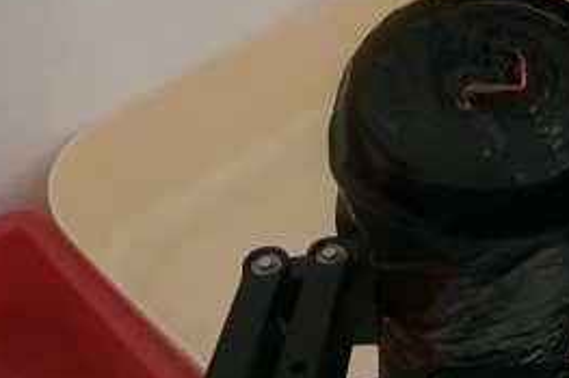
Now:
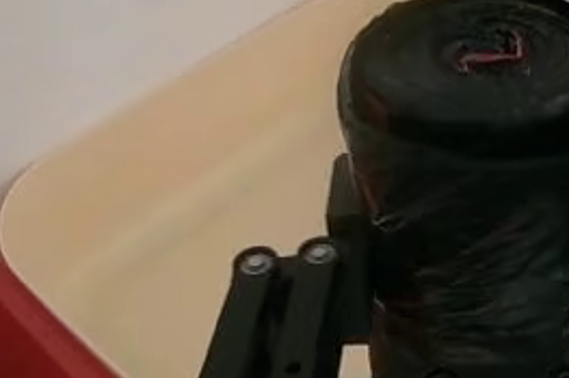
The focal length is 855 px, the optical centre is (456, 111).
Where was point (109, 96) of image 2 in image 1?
[157, 66]
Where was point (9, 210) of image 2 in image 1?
[59, 172]
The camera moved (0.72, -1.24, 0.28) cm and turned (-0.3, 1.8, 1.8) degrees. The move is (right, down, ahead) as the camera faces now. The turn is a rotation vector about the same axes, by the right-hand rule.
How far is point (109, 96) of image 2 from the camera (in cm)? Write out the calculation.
In image 1: (157, 66)
Lens distortion: small
Corrected for the turn = (157, 66) rotated by (0.3, -1.8, -1.8) degrees = (125, 71)
Shift in y = 71 - 96 = -25 px
Pixels from centre = 71 - 111 = -40 px
Depth = (focal length * move down - pixels from centre * move ahead) / shift = (855 * (-1.24) - (-40) * 0.28) / (-25) = (-1060.2 - (-11.2)) / (-25) = -1049 / (-25) = 42.0 cm
